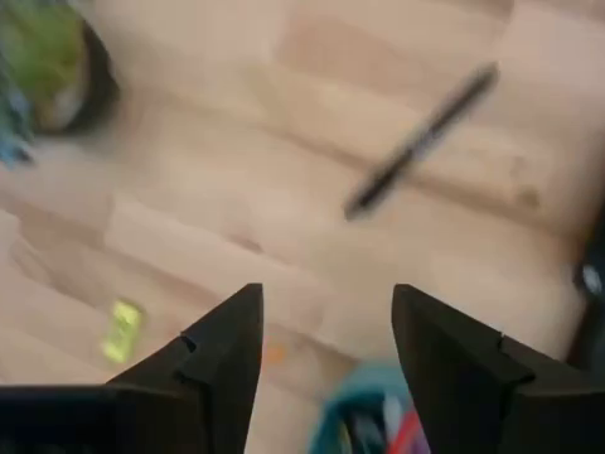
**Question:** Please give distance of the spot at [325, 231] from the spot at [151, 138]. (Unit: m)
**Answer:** 0.157 metres.

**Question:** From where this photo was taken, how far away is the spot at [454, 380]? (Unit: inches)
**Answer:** 3.0 inches.

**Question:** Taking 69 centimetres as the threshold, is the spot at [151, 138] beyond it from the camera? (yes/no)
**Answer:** No.

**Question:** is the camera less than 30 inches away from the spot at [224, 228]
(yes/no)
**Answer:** Yes.

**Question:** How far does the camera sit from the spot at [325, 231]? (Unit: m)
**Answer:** 0.305 metres.

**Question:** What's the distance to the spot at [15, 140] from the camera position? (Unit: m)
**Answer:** 0.245 metres.

